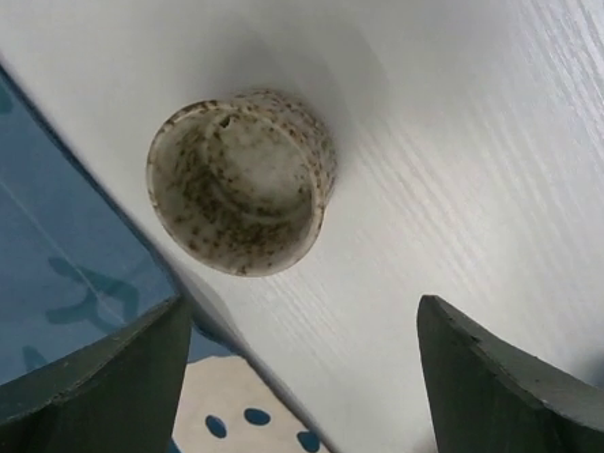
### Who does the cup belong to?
I can't tell from the photo who owns the cup.

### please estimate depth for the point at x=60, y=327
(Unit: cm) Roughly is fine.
Around 32 cm

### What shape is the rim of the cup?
The rim of the cup is round.

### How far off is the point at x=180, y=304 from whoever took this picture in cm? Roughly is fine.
Around 14 cm

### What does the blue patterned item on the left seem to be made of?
Fabric or cloth

